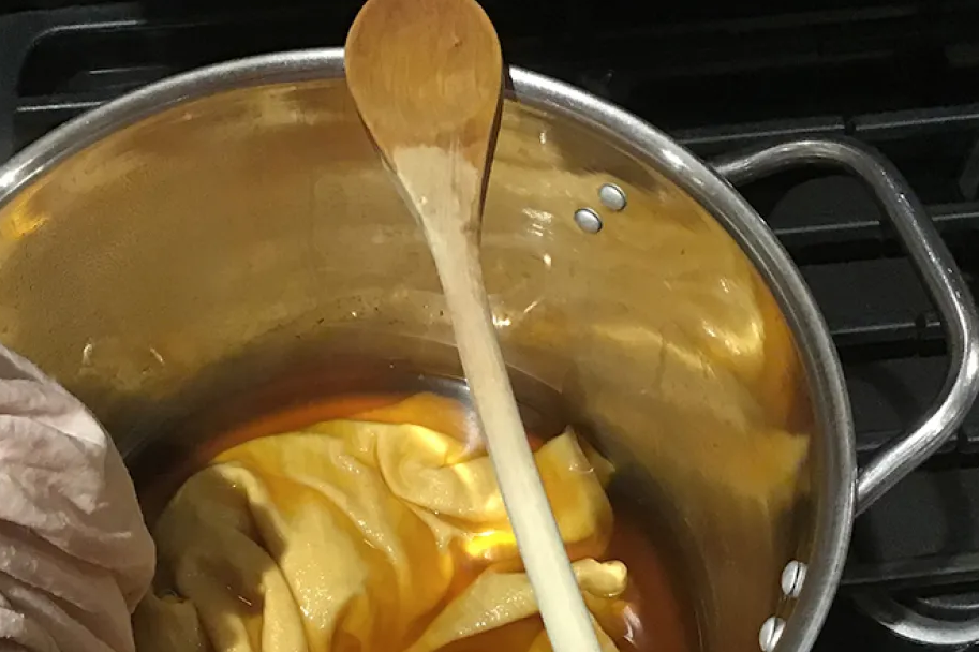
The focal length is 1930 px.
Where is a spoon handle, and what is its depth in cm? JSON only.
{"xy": [536, 516], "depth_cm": 50.3}
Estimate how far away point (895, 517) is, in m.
0.58
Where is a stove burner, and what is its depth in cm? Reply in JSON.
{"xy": [942, 616], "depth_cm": 56.6}
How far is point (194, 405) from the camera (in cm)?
66.4
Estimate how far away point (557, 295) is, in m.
0.63
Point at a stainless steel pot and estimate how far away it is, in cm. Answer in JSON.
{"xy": [575, 293], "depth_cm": 62.5}
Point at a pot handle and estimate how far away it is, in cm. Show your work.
Position in the image: (926, 270)
Endpoints: (833, 141), (948, 439)
Apparent span = √((948 - 833)² + (439 - 141)²) = 319 px
True span ≈ 8.6 cm
Distance = focal length · true span / apparent span = 1930 · 8.6 / 319 = 52.0 cm
